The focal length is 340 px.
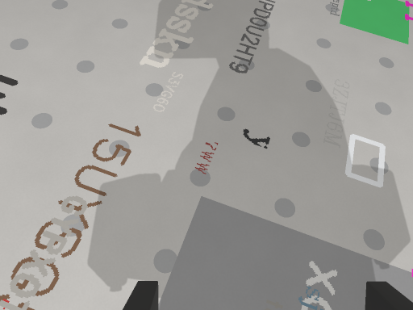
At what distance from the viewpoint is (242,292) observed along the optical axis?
5.79 inches

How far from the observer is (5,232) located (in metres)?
0.150

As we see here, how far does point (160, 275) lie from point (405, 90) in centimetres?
19.5

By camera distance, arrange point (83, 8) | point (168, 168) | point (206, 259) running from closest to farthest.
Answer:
point (206, 259) → point (168, 168) → point (83, 8)

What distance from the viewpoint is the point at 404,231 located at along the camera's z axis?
171 mm

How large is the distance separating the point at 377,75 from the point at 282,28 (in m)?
0.073

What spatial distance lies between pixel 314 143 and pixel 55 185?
0.139 metres

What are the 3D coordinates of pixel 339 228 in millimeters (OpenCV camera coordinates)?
(65, 36, 168)

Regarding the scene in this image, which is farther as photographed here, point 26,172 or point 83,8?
point 83,8

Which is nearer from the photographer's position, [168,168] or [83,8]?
[168,168]

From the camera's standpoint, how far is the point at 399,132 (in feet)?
0.674

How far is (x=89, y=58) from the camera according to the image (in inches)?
8.32

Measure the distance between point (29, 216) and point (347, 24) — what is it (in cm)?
24.8

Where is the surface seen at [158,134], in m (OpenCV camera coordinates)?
(-0.026, -0.011, 0.186)

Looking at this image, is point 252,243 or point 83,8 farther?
point 83,8

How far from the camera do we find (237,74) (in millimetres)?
217

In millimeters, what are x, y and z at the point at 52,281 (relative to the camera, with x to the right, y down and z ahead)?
(-64, 53, 141)

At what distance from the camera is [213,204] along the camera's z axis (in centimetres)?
16.8

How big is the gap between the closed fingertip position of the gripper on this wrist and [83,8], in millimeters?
220

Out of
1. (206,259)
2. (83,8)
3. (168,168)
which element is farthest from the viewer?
(83,8)

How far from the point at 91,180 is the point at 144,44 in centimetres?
10.2

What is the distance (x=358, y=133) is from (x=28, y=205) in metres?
0.181

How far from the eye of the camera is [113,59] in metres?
0.213

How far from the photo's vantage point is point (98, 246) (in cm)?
15.1

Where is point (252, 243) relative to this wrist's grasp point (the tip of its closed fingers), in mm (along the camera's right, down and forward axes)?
(2, -13, 39)
